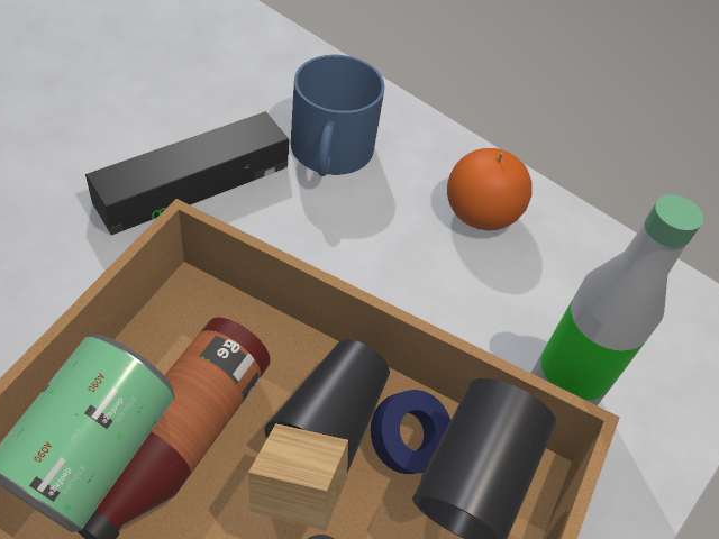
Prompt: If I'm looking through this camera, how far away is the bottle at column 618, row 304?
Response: About 21.2 inches

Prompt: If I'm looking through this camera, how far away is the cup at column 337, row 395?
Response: About 22.3 inches

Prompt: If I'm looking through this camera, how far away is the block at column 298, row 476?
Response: About 19.7 inches

